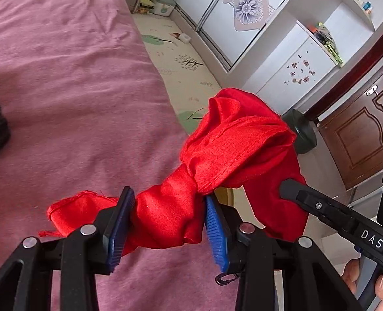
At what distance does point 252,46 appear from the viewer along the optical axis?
3.712ft

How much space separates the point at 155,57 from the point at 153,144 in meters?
1.15

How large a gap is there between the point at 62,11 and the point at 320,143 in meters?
2.52

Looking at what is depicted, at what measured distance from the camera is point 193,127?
1044mm

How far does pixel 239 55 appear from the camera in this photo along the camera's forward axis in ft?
4.09

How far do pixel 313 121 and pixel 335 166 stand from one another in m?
0.63

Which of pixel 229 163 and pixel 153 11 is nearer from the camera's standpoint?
pixel 229 163

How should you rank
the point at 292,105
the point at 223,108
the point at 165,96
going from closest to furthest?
the point at 223,108 → the point at 165,96 → the point at 292,105

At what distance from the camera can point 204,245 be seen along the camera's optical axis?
0.20 metres

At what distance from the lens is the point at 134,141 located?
0.23 meters

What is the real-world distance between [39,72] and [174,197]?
0.812 feet

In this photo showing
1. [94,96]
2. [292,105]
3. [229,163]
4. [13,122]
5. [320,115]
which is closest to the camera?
[229,163]

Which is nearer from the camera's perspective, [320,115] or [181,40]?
[181,40]

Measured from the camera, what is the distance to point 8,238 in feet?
0.35

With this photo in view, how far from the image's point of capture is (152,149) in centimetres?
23.7

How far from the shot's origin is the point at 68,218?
10.3cm

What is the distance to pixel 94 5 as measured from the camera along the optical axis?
1.080 feet

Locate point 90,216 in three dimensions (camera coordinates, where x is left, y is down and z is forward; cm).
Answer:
(6.3, 4.0, 11.3)

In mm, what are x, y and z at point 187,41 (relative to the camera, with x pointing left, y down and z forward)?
(14, -945, 1483)

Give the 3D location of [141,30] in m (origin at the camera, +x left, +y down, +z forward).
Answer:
(0.357, -0.946, 1.287)

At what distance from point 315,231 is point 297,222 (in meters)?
1.49

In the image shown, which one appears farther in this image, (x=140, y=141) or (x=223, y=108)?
(x=140, y=141)

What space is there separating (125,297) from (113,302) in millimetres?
12
